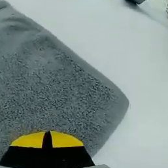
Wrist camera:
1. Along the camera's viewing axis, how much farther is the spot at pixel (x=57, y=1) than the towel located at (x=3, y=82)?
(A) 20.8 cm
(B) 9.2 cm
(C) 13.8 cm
C
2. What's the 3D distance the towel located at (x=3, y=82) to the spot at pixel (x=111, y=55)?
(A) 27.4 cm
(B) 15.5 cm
B
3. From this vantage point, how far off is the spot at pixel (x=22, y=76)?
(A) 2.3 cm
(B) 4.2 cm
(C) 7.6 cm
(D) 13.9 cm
D
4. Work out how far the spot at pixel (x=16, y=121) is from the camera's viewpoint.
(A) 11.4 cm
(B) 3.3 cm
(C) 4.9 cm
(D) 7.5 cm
A
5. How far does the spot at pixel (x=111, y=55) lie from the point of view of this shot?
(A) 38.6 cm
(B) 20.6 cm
B
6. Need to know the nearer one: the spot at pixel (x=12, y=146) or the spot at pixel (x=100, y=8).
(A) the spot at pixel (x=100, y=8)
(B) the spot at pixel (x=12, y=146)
B
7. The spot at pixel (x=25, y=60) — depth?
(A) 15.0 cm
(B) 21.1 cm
A
